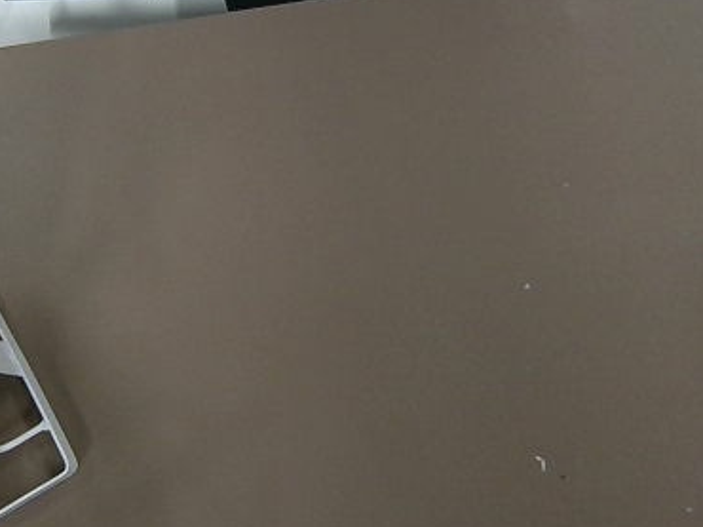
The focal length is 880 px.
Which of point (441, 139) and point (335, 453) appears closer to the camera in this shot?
point (335, 453)

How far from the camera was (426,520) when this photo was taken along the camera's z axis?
0.439 metres

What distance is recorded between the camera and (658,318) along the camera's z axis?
1.498ft

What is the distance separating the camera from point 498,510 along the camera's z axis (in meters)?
0.440

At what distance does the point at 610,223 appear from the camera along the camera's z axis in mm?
465

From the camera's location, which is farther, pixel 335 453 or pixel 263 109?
pixel 263 109

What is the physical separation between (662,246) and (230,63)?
0.806 feet

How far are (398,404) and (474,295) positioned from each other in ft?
0.220

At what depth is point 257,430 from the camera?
17.60 inches

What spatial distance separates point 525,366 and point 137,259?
20.6cm

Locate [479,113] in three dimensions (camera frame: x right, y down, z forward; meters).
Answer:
(0.068, -0.080, 0.476)

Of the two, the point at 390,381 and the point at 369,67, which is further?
the point at 369,67

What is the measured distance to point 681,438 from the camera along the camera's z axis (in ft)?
1.464

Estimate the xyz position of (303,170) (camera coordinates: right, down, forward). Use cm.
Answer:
(-2.6, -5.0, 47.1)

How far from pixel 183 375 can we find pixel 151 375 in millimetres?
17

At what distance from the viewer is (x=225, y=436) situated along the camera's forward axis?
447mm

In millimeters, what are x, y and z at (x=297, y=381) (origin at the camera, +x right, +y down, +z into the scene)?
(-28, 59, 451)

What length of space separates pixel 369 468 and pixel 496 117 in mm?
194

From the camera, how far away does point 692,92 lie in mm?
478

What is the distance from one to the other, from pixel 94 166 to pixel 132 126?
0.030 metres

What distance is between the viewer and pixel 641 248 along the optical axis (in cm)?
46.3
